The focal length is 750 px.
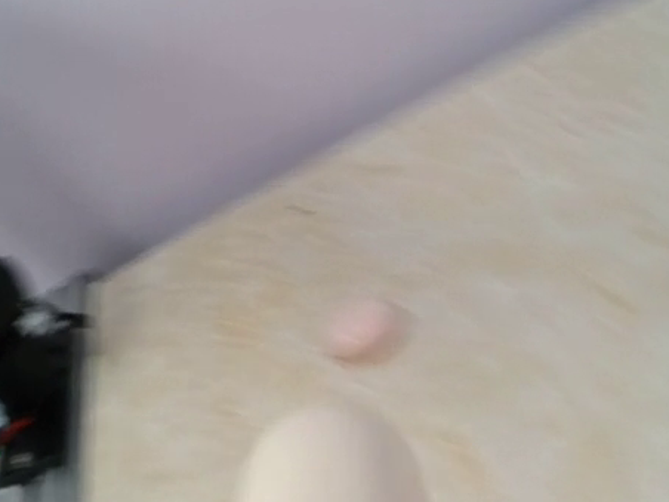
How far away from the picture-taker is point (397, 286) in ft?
1.758

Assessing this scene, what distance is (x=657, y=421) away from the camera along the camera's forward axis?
13.64 inches

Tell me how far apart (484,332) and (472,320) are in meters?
0.016

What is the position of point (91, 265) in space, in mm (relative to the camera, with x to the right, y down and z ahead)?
(-270, 16, 816)

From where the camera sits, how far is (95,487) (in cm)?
49.5

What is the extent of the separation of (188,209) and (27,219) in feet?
0.575

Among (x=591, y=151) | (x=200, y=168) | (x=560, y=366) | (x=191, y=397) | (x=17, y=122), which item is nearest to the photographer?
(x=560, y=366)

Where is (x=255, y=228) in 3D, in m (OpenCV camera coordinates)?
(-0.075, -0.021, 0.716)

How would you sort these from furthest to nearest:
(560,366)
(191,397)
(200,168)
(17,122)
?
(200,168), (17,122), (191,397), (560,366)

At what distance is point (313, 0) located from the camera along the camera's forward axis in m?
0.757

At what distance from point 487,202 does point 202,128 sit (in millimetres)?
342

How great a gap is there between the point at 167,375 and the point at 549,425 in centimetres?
31.1

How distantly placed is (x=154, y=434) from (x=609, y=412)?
12.24 inches

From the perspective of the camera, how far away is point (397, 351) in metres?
0.478

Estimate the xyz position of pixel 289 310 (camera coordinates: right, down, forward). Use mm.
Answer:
(-34, 45, 573)

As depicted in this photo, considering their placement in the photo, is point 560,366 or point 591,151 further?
point 591,151

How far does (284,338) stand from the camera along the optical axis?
0.544 metres

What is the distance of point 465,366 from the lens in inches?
17.32

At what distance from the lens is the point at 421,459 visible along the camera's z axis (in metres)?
0.395

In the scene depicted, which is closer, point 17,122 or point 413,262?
point 413,262

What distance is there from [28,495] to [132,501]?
0.110 metres

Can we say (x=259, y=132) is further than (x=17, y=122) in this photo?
Yes

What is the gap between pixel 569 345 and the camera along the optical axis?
0.416 metres
